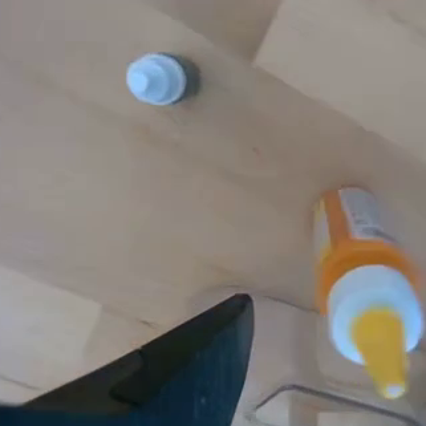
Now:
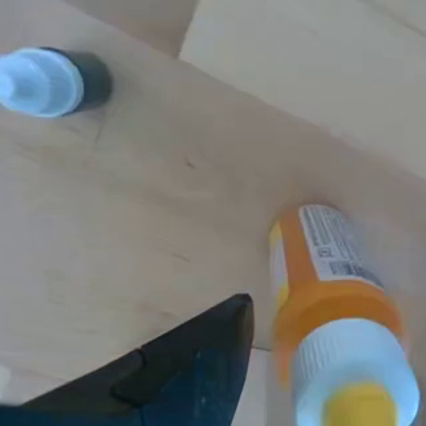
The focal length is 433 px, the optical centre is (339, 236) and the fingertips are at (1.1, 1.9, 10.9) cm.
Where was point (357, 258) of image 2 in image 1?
[384, 227]
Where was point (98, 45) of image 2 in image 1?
[194, 52]
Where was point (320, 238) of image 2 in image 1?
[356, 210]
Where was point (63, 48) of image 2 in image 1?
[173, 54]
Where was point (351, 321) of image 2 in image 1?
[375, 267]
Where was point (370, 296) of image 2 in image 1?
[392, 252]
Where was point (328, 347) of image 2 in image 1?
[356, 284]
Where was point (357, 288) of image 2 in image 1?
[382, 246]
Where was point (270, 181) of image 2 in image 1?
[316, 167]
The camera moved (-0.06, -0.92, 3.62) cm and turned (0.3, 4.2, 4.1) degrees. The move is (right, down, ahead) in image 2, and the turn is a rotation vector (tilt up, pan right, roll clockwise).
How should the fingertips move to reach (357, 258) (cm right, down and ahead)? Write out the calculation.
Same point in image 1: (384, 227)
Lens distortion: small
Without the rotation = (384, 227) rotated by (-0.3, -4.2, -4.1) degrees = (351, 227)
Shift in y = 227 - 258 = -31 px
Pixels from centre = 227 - 236 = -9 px
Depth = (focal length * move down - pixels from centre * move ahead) / shift = (433 * (-0.92) - (-9) * 3.62) / (-31) = (-398.36 - (-32.58)) / (-31) = -365.78 / (-31) = 11.8 cm
Right of the camera = (x - centre x) * depth / focal length = (357 - 339) * 11.8 / 433 = 0.5 cm
Down from the camera = (y - centre y) * depth / focal length = (258 - 236) * 11.8 / 433 = 0.6 cm
From the fingertips = (right, down, depth) - fingertips = (0.5, 0.6, 11.8) - (1.1, 1.9, 10.9) = (-0.6, -1.3, 0.9) cm
Between the fingers? maybe
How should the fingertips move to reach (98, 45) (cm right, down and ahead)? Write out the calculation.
Same point in image 1: (194, 52)
Lens distortion: small
Without the rotation = (194, 52) rotated by (-0.3, -4.2, -4.1) degrees = (145, 62)
Shift in x = 145 - 98 = 47 px
Pixels from centre = 145 - 339 = -194 px
Depth = (focal length * move right - pixels from centre * move ahead) / shift = (433 * (-0.06) - (-194) * 3.62) / 47 = (-25.98 - (-702.28)) / 47 = 676.3 / 47 = 14.4 cm
Right of the camera = (x - centre x) * depth / focal length = (98 - 339) * 14.4 / 433 = -8.0 cm
Down from the camera = (y - centre y) * depth / focal length = (45 - 236) * 14.4 / 433 = -6.4 cm
From the fingertips = (right, down, depth) - fingertips = (-8.0, -6.4, 14.4) - (1.1, 1.9, 10.9) = (-9.1, -8.3, 3.5) cm
Between the fingers? no
